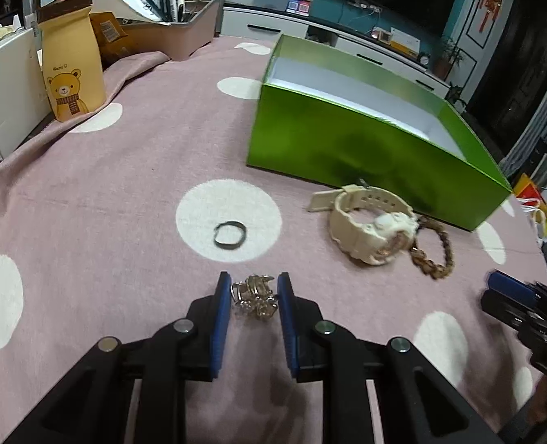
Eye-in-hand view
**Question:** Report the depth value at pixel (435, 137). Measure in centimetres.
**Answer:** 32.5

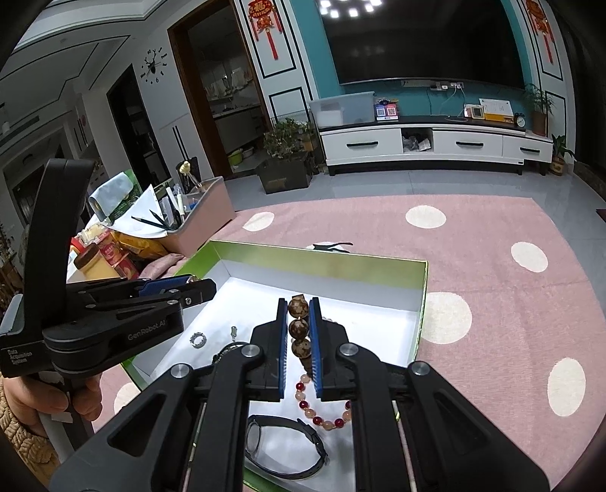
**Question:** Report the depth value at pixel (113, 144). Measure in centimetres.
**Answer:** 250.0

